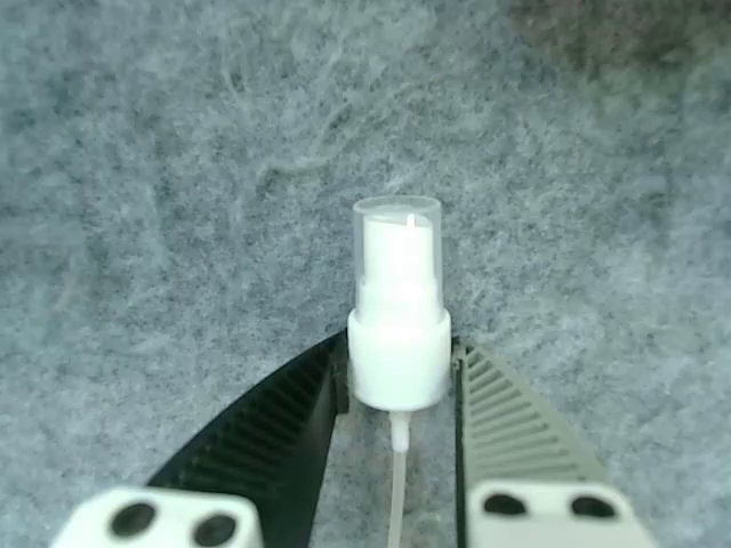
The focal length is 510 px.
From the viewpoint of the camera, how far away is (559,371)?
0.113m

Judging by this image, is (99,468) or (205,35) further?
(99,468)

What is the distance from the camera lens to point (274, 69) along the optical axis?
9.4 centimetres

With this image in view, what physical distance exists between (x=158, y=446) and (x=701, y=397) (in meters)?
0.126

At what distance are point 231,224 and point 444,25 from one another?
2.17 inches

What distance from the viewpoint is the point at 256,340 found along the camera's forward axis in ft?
0.378

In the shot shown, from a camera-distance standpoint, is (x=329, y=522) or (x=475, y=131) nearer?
(x=475, y=131)

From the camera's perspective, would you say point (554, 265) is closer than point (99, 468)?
Yes

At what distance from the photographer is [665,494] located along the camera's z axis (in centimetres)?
12.3

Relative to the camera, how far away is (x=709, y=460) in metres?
0.119

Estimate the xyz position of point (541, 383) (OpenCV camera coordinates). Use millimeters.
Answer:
(39, 24, 114)

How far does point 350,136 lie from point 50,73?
5.7cm

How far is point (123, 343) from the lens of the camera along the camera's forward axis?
11.7 centimetres

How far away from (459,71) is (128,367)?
0.096m

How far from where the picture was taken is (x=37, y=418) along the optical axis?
0.127 metres

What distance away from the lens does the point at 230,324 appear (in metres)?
0.114

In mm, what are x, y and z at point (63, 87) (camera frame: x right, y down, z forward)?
(-57, -35, 98)

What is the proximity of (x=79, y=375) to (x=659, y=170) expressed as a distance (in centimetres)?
13.1

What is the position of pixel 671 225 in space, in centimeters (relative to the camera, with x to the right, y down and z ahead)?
(5.9, -0.9, 10.0)

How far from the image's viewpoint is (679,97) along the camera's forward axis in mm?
92
